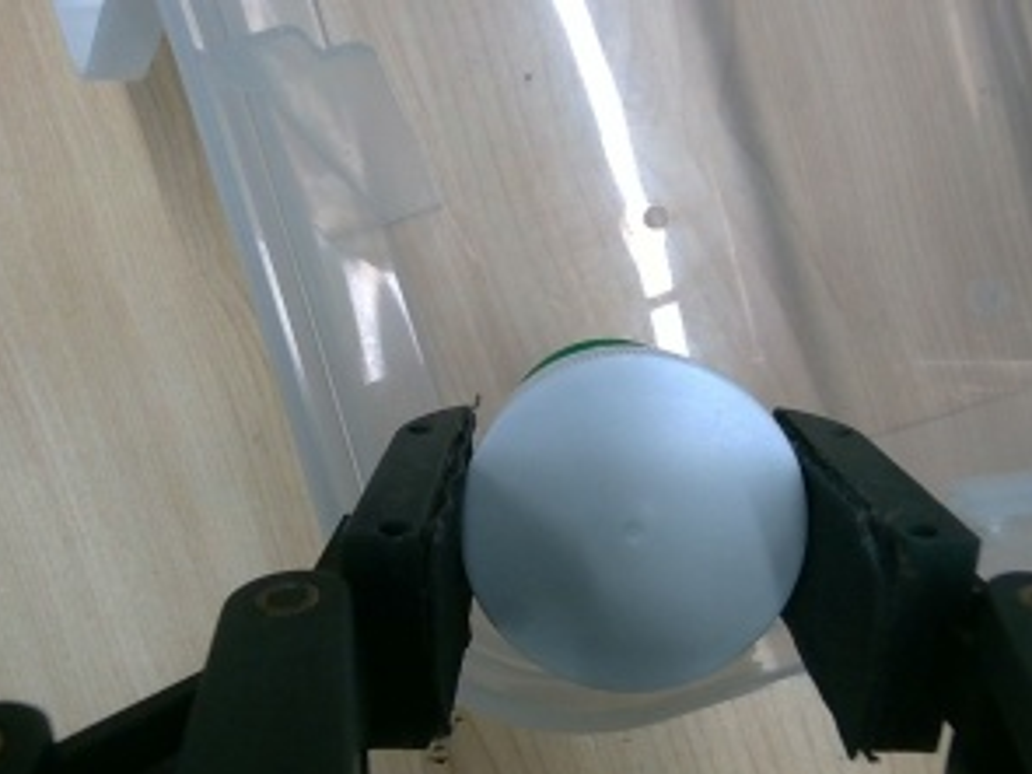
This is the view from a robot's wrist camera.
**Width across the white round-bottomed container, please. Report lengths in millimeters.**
39

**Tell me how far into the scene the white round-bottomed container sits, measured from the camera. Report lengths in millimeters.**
85

